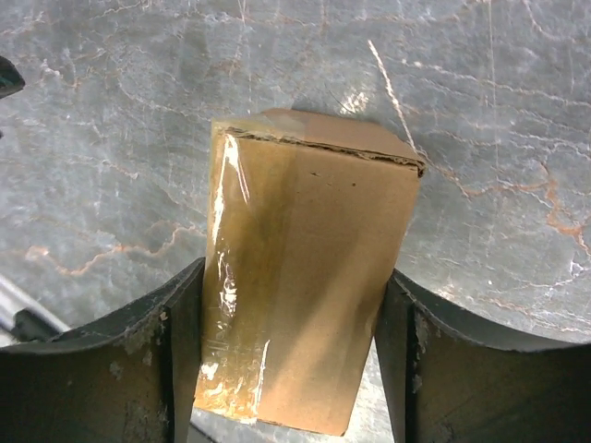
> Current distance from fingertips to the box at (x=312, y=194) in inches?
1.9
